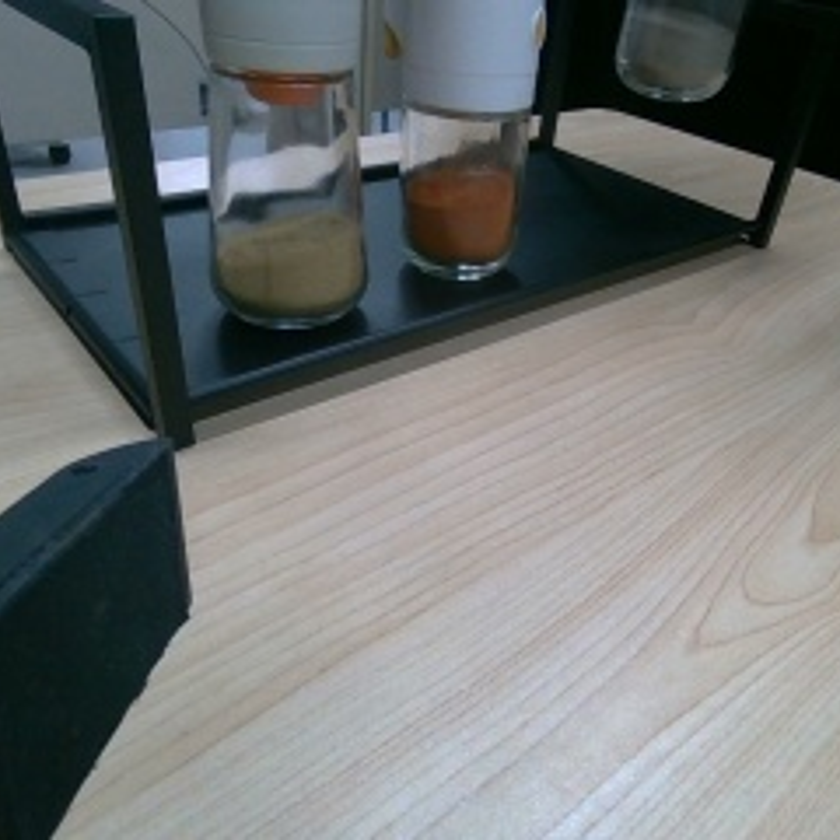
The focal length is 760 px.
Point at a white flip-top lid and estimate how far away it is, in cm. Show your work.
Location: (257, 43)
Opposite edges: (204, 36), (358, 36)
Apparent span = 358 − 204 = 154 px
Real span ≈ 5.7 cm
Depth = focal length × real span ÷ apparent span = 760 × 5.7 ÷ 154 = 28.1 cm
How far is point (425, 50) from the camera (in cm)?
35.6
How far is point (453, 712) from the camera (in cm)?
21.1
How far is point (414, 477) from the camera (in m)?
0.296
